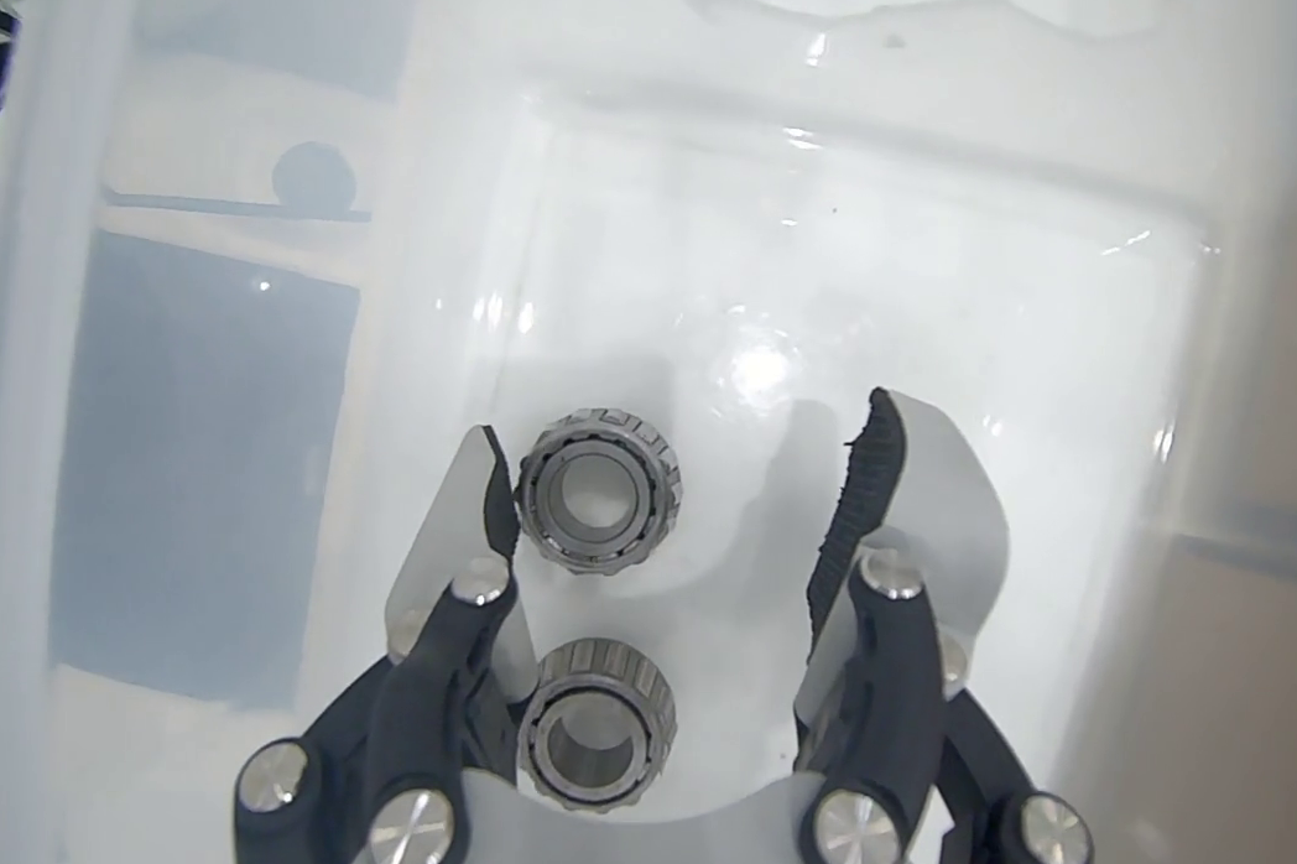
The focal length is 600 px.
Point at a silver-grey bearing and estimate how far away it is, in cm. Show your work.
Position in the image: (600, 479)
Edge pixels: (600, 409), (600, 573)
Apparent size = 573 - 409 = 164 px
True size ≈ 3.6 cm
Distance from the camera = focal length × true size / apparent size = 600 × 3.6 / 164 = 13.2 cm
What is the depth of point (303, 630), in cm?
15.2
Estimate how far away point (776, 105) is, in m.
0.137
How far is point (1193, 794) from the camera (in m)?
0.114
